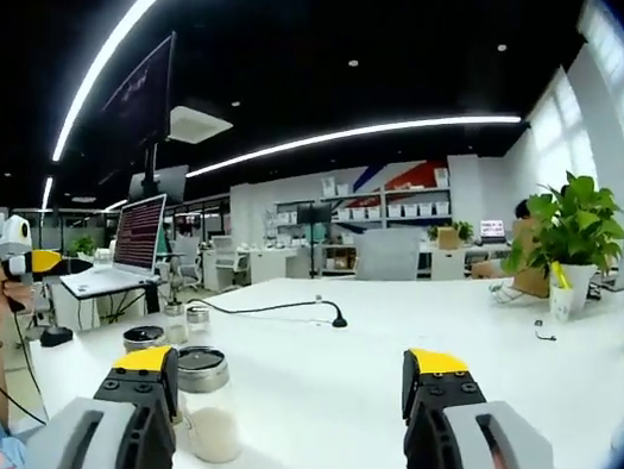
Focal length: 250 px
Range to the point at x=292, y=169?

564.7 centimetres

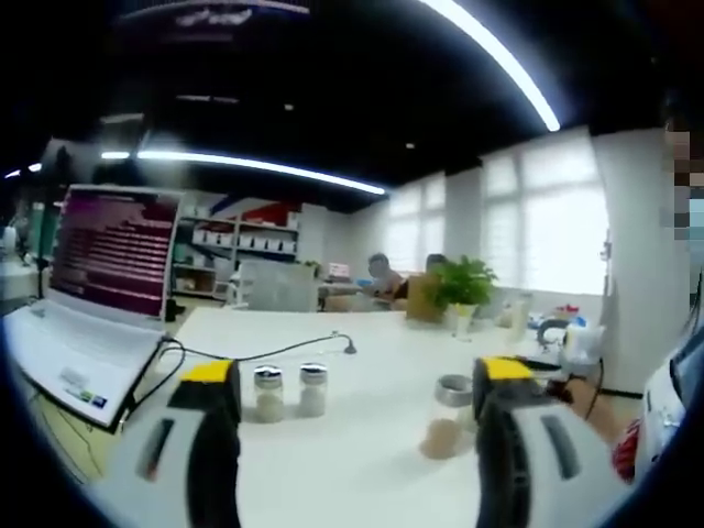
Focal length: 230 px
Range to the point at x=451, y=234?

312.2 centimetres

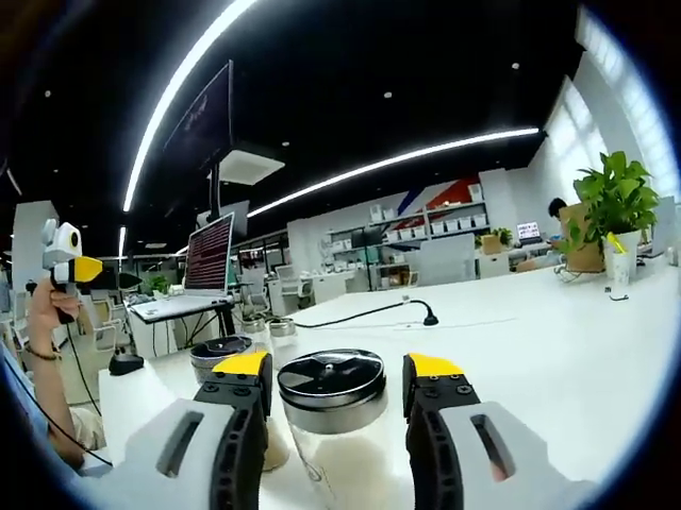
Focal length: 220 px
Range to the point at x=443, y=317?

49.9 centimetres

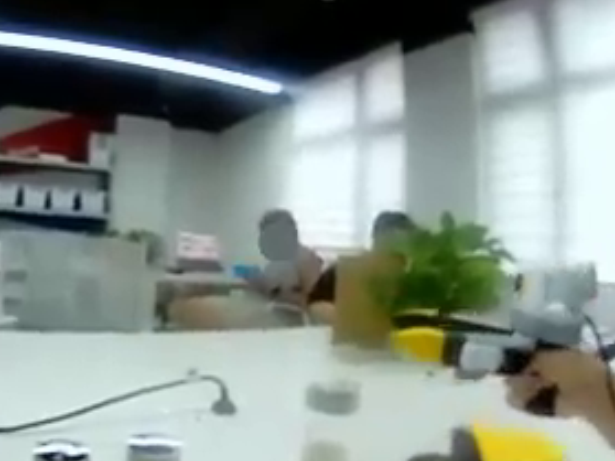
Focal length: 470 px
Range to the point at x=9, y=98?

436.4 centimetres

